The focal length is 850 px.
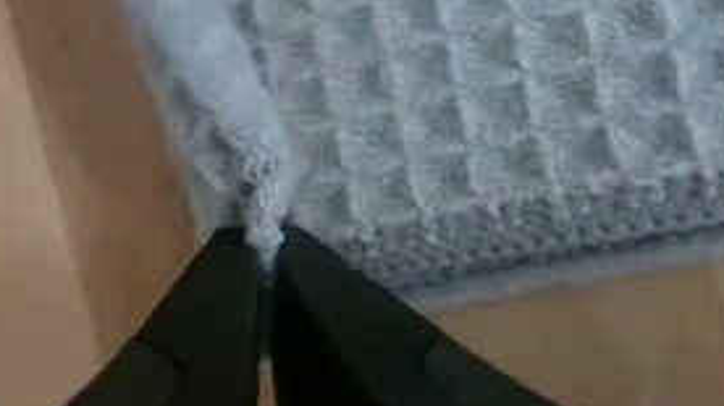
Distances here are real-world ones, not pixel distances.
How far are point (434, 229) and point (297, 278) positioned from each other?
2.6 cm

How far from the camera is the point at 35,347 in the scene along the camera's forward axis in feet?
0.413

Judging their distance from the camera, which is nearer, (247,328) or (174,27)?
(247,328)

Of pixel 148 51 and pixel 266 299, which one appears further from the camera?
pixel 148 51

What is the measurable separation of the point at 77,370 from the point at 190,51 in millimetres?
51

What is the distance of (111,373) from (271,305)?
2.4 cm

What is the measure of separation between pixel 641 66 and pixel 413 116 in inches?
1.04

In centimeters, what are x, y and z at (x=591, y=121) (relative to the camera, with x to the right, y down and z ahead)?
(2.6, -1.0, 10.7)

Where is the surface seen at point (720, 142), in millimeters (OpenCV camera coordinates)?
(39, -7, 105)

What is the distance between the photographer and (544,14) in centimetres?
10.7

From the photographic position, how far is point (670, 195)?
0.106 meters

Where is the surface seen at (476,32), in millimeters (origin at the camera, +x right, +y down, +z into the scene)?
(13, -21, 108)

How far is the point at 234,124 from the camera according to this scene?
111 millimetres

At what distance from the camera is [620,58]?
0.347 ft

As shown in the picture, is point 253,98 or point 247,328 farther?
point 253,98

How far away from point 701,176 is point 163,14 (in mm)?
68

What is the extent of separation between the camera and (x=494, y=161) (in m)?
0.109

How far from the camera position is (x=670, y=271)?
4.26 inches

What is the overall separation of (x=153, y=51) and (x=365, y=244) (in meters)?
0.039

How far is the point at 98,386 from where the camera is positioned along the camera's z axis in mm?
65

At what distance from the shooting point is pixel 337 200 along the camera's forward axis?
11.2cm
